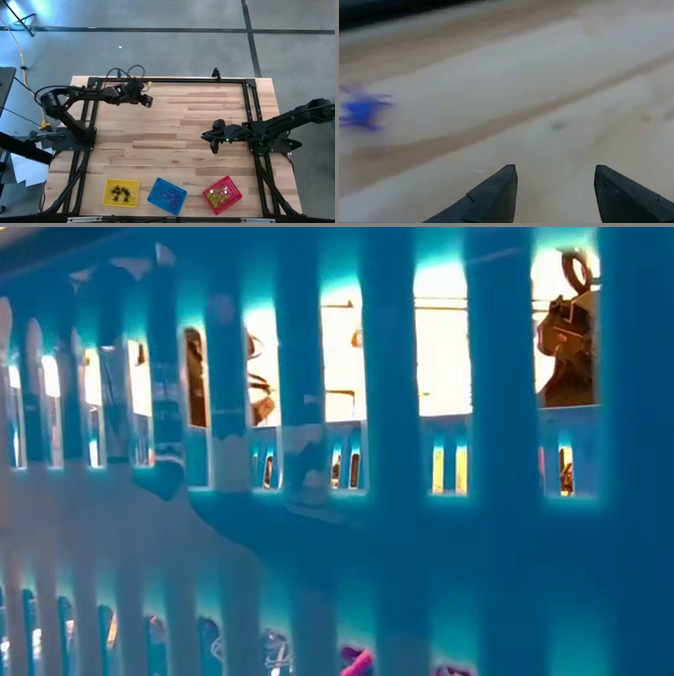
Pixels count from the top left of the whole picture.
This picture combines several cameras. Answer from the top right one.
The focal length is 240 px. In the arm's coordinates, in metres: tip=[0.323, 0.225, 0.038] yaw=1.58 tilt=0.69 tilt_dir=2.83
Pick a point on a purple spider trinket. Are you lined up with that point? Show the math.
Purple spider trinket: at (360, 111)
Spot straight below the gripper: (533, 187)
Error right in the image ≈ -0.105 m
Error up in the image ≈ 0.041 m
Image right, in the arm's axes = (cos(yaw), sin(yaw)) = (cos(1.58), sin(1.58)) = (-0.009, 1.000)
Image up, in the arm's axes = (-sin(yaw), cos(yaw)) = (-1.000, -0.009)
Move = error right · image right + error up · image up = -0.105 · (-0.009, 1.000) + 0.041 · (-1.000, -0.009) = (-0.040, -0.105) m
Goal = tip + move = (0.323, 0.225) + (-0.040, -0.105) = (0.283, 0.120) m
Distance to move = √((-0.040)² + (-0.105)²) = 0.112 m
Lined up (within 0.02 m)? 0.112 ≥ 0.02, so no
